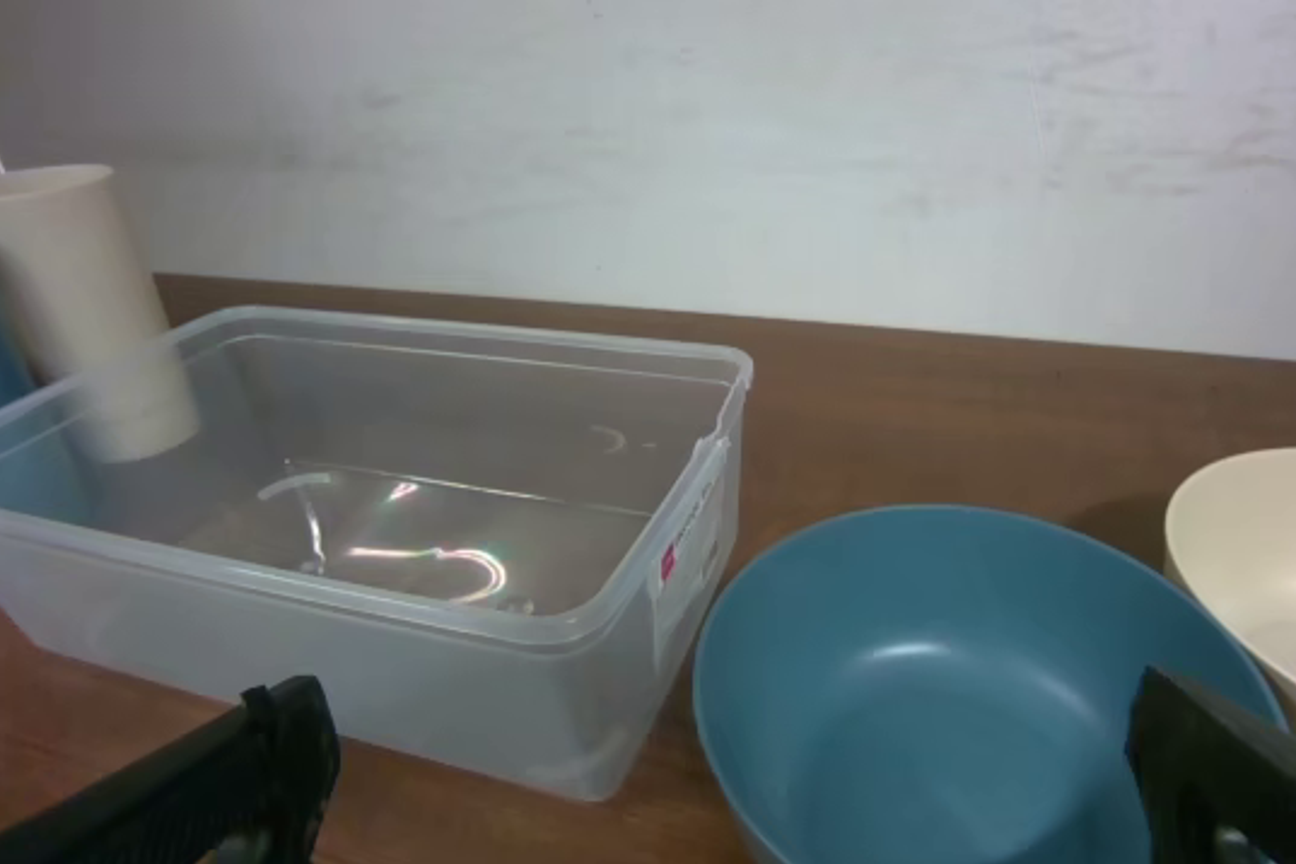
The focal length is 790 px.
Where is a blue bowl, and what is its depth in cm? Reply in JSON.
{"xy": [930, 643], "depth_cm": 31.3}
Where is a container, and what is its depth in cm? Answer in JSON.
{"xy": [433, 522], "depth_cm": 42.3}
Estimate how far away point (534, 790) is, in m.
0.282
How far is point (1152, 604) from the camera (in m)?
0.266
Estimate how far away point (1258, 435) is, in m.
0.463
